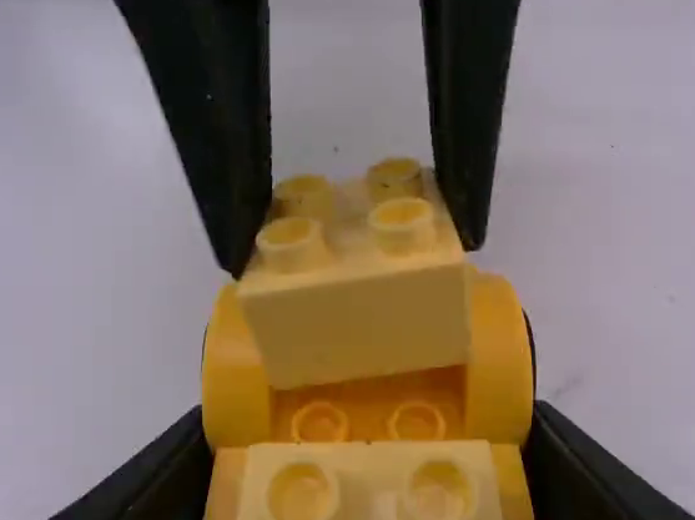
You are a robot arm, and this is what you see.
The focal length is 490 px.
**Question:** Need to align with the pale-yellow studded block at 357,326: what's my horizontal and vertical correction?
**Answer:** The move is 0.3 centimeters left and 3.3 centimeters up.

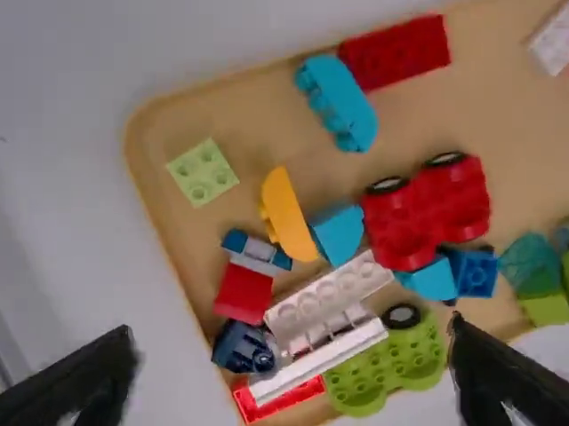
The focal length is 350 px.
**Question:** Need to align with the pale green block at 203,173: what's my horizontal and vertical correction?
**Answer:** The move is 5.5 centimeters left and 0.3 centimeters up.

